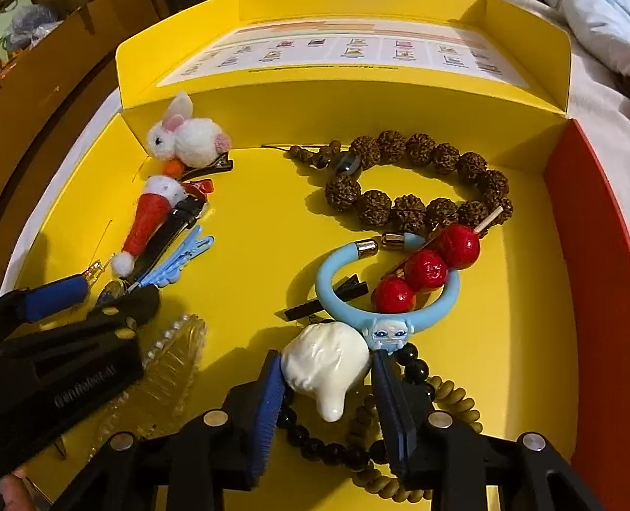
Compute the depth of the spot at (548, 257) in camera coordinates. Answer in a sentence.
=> The camera sees the spot at (548, 257) at a depth of 147 millimeters.
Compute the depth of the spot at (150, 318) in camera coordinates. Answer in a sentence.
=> The camera sees the spot at (150, 318) at a depth of 152 millimeters.
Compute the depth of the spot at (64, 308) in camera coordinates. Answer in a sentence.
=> The camera sees the spot at (64, 308) at a depth of 151 millimeters.
